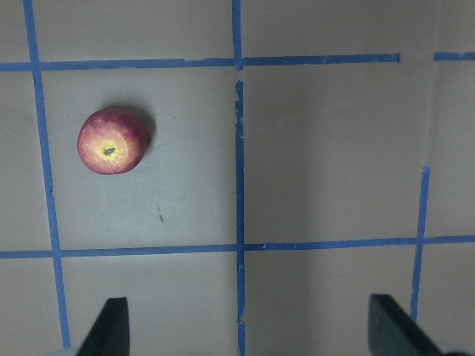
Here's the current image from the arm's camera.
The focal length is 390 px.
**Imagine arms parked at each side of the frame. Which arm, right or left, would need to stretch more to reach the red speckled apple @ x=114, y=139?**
right

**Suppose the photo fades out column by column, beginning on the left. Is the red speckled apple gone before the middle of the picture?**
yes

